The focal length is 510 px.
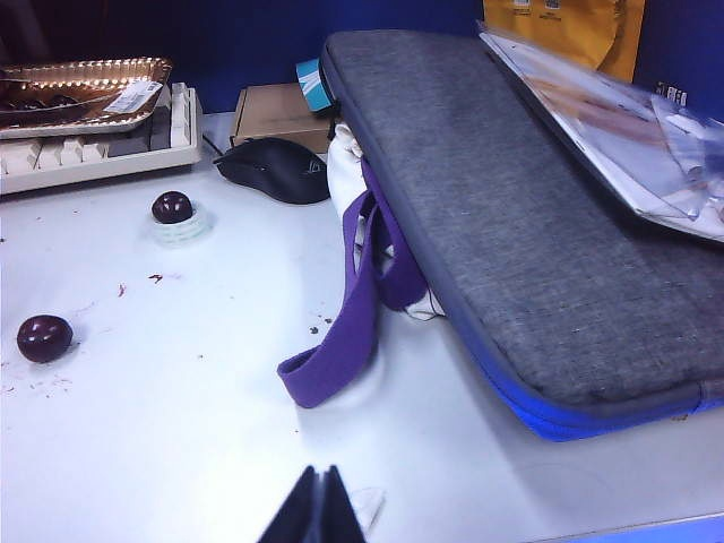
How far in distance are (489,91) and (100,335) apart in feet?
1.069

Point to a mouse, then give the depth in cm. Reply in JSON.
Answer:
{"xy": [274, 170], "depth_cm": 46.3}

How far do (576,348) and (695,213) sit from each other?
11.8 cm

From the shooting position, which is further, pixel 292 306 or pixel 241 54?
pixel 241 54

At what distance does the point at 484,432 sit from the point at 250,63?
1.875ft

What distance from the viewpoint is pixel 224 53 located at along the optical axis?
2.125 feet

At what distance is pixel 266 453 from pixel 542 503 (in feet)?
0.426

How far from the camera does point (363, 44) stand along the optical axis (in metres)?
0.449

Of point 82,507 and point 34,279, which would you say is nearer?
point 82,507

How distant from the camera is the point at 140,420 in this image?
0.275 m

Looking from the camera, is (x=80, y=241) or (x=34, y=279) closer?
(x=34, y=279)

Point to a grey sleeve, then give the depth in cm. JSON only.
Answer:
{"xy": [509, 204], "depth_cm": 29.7}

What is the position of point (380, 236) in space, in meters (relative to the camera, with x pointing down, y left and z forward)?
(-0.021, -0.008, 0.325)

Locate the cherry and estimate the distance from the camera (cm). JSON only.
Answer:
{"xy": [44, 337], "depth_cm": 30.7}

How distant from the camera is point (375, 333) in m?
0.319

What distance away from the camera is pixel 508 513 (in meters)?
0.223

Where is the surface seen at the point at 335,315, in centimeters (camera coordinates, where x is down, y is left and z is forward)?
(3.0, 2.2, 33.7)

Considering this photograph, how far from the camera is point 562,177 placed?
31.3 centimetres

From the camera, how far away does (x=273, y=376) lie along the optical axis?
0.295 meters

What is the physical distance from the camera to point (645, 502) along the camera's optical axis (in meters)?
0.223
